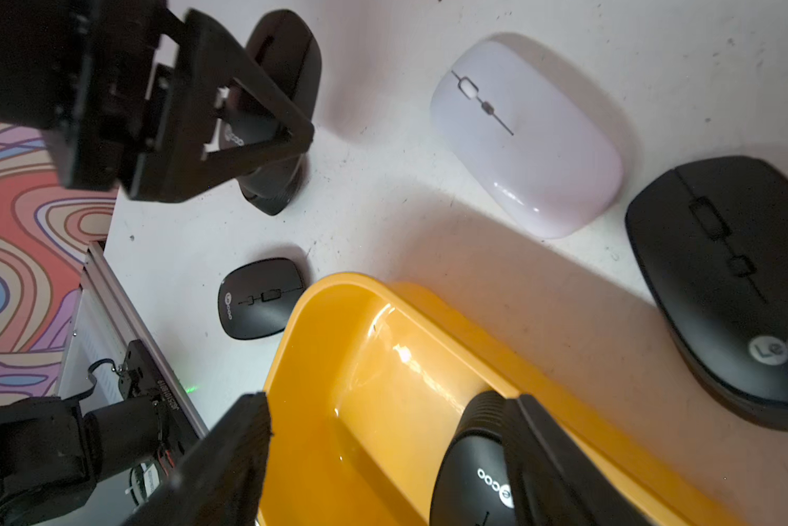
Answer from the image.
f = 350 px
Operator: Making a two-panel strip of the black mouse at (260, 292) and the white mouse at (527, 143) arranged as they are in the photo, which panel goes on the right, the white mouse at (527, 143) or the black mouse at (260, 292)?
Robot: the white mouse
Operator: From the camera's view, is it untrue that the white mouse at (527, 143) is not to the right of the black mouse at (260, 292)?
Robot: yes
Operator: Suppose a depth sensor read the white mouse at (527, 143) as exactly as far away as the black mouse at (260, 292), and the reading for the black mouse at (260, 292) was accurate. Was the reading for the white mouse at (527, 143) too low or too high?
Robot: too high
